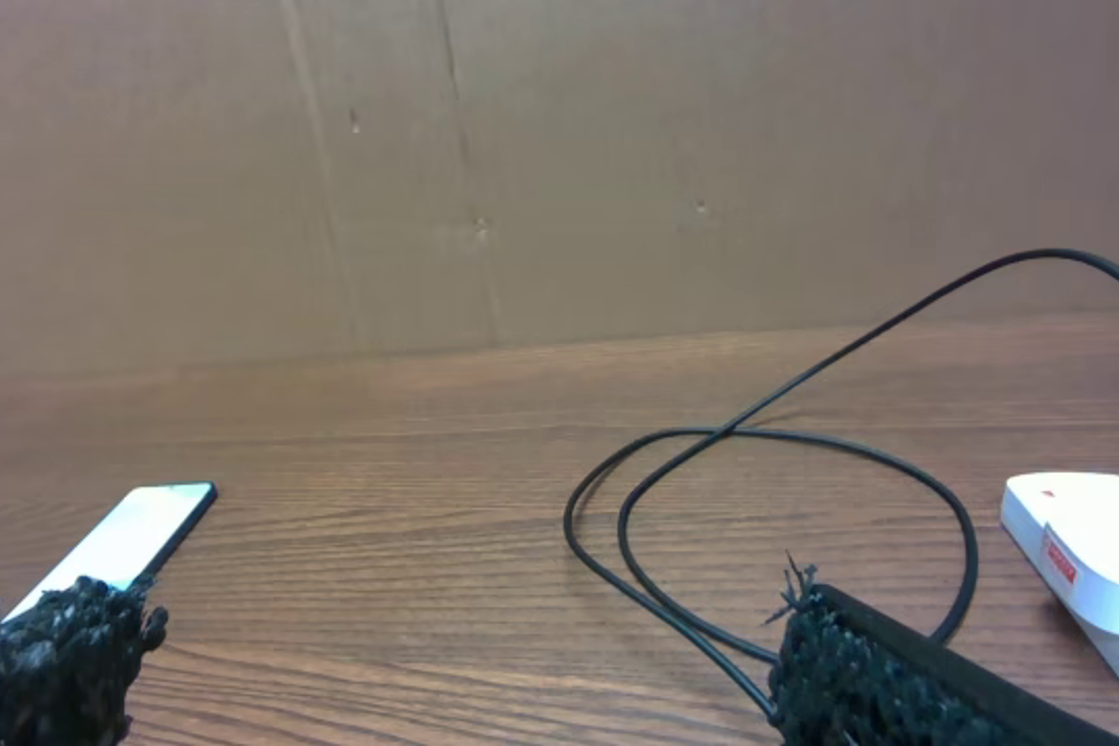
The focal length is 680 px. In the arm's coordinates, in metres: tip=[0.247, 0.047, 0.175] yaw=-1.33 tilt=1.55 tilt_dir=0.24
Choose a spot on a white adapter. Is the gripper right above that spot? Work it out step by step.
White adapter: pixel (1068, 508)
Going straight down, the gripper lands: below the image
Error right in the image ≈ 0.243 m
Error up in the image ≈ 0.172 m
Image right, in the arm's axes = (cos(yaw), sin(yaw)) = (cos(-1.33), sin(-1.33)) = (0.238, -0.971)
Image up, in the arm's axes = (-sin(yaw), cos(yaw)) = (0.971, 0.238)
Move = error right × image right + error up × image up = 0.243 × (0.238, -0.971) + 0.172 × (0.971, 0.238) = (0.225, -0.195) m
Target = tip + move = (0.247, 0.047) + (0.225, -0.195) = (0.472, -0.148) m
Length of the move = √(0.225² + (-0.195)²) = 0.298 m
Lined up (within 0.02 m)? 0.298 ≥ 0.02, so no
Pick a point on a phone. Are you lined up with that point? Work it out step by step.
Phone: pixel (125, 550)
Going straight down, the gripper lands: below the image
Error right in the image ≈ -0.263 m
Error up in the image ≈ 0.276 m
Image right, in the arm's axes = (cos(yaw), sin(yaw)) = (cos(-1.33), sin(-1.33)) = (0.238, -0.971)
Image up, in the arm's axes = (-sin(yaw), cos(yaw)) = (0.971, 0.238)
Move = error right × image right + error up × image up = -0.263 × (0.238, -0.971) + 0.276 × (0.971, 0.238) = (0.205, 0.321) m
Target = tip + move = (0.247, 0.047) + (0.205, 0.321) = (0.452, 0.368) m
Length of the move = √(0.205² + 0.321²) = 0.381 m
Lined up (within 0.02 m)? 0.381 ≥ 0.02, so no
